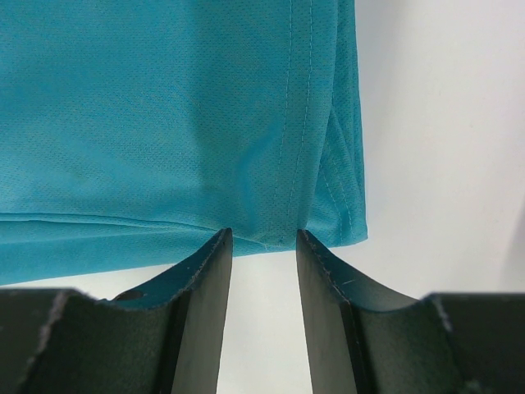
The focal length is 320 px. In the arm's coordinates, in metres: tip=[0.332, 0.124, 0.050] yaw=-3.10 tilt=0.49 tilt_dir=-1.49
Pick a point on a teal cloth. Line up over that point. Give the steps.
Teal cloth: pixel (162, 123)
Going straight down, the gripper lands at: (264, 214)
Gap right in the image ≈ -0.047 m
Gap up in the image ≈ 0.046 m
Image right, in the arm's axes = (cos(yaw), sin(yaw)) = (cos(-3.10), sin(-3.10)) = (-0.999, -0.042)
Image up, in the arm's axes = (-sin(yaw), cos(yaw)) = (0.042, -0.999)
Move = gap right × image right + gap up × image up = -0.047 × (-0.999, -0.042) + 0.046 × (0.042, -0.999) = (0.049, -0.044) m
Target = tip + move = (0.332, 0.124) + (0.049, -0.044) = (0.381, 0.080) m
Distance to move = √(0.049² + (-0.044)²) = 0.066 m
Lined up to begin with (within 0.02 m)? 0.066 ≥ 0.02, so no
